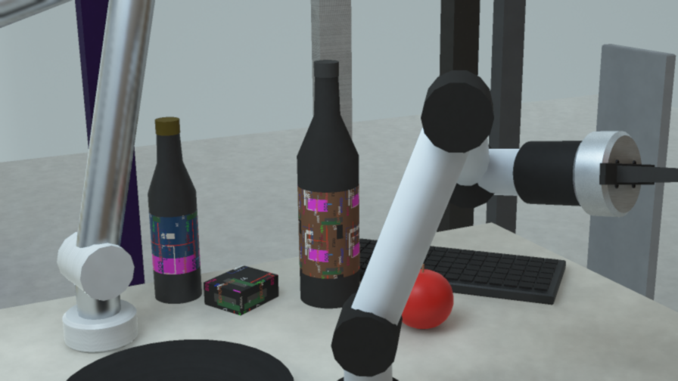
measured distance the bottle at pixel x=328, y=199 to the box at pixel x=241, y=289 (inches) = 6.1
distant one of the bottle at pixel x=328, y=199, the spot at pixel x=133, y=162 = spot at pixel x=133, y=162
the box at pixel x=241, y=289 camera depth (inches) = 44.3
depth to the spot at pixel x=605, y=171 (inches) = 31.1
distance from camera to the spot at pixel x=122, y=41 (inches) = 38.7
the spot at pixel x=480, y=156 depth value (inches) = 33.5
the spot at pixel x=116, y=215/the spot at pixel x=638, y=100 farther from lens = spot at pixel x=638, y=100
